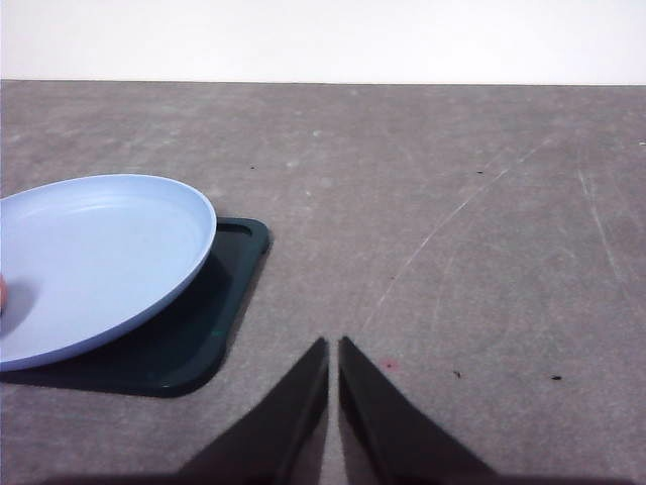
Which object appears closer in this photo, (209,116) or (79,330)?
(79,330)

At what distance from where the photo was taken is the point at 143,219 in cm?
35.9

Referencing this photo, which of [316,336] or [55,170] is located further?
[55,170]

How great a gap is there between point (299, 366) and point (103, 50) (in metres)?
0.751

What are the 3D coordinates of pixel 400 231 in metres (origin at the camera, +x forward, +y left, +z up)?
(0.369, -0.055, 0.008)

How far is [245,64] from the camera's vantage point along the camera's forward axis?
689 mm

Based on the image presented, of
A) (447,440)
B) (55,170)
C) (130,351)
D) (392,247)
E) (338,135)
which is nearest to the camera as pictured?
(447,440)

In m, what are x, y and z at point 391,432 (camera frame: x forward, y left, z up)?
(0.076, -0.010, -0.032)

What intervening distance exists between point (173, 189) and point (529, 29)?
53.4cm

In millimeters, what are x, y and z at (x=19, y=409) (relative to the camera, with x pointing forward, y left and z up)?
(236, 162, -87)

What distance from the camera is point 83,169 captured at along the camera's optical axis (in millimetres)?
465

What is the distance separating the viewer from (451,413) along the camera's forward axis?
233 mm

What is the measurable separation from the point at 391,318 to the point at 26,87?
2.329 feet

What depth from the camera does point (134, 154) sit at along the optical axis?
49.4 centimetres

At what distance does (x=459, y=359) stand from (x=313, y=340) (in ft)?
0.281

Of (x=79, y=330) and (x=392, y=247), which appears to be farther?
(x=392, y=247)

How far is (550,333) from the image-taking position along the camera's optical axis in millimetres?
276

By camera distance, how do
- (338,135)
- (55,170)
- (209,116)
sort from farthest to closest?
(209,116) → (338,135) → (55,170)

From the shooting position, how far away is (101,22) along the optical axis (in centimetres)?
67.1

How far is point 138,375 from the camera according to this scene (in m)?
0.246

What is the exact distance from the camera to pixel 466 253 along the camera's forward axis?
344 mm

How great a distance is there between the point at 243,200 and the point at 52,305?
0.570 feet

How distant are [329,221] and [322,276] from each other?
71mm
